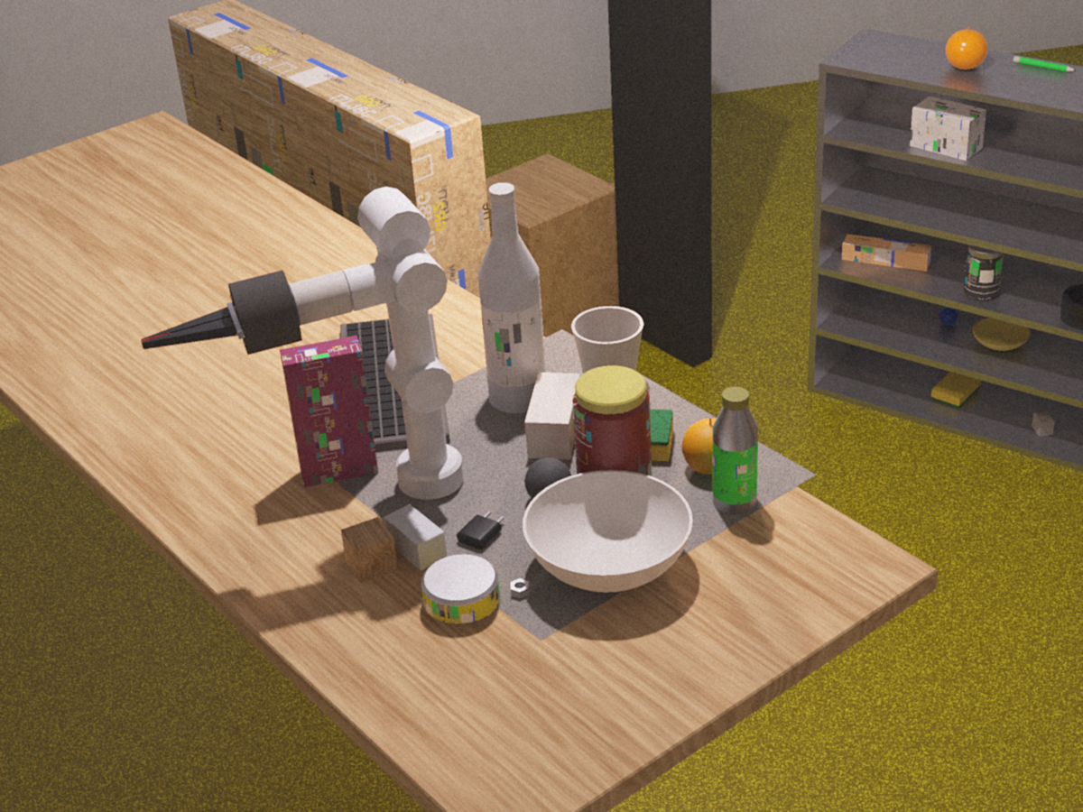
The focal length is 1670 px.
Determine whether the plug near (479,531) is positioned at a distance of less than 100 centimetres from the camera.
Answer: No.
What margin of depth does the cup near (607,337) have over the bottle near (735,454)?
Answer: It's 30 centimetres farther away.
How far off is point (494,602) from whoever took this picture?
Answer: 182 centimetres, roughly.
Is point (801,247) or is the box near (551,417) the farther one from the camera?
Answer: My answer is point (801,247).
point (733,253) further from lens than point (498,347)
Answer: Yes.
